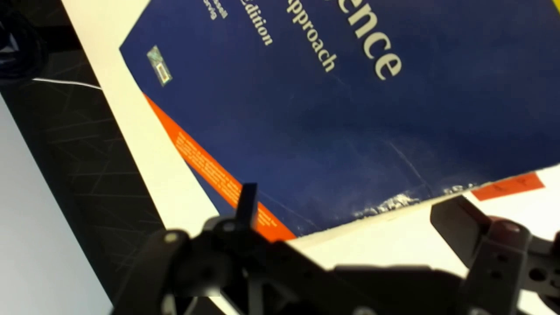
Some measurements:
**Question:** how far is it the book seen at x=324, y=122 to the table seen at x=151, y=144
[A] 15.8 inches [B] 8.3 inches [C] 29.9 inches
**Answer:** [B]

**Question:** Can you estimate how far the spot at x=539, y=139 is from the spot at x=543, y=287?
[A] 2.3 inches [B] 1.4 inches [C] 0.8 inches
**Answer:** [A]

**Question:** Please tell me the depth of the table seen at x=151, y=144 as seen from the camera.
[A] 12.7 inches [B] 5.8 inches [C] 2.7 inches
**Answer:** [A]

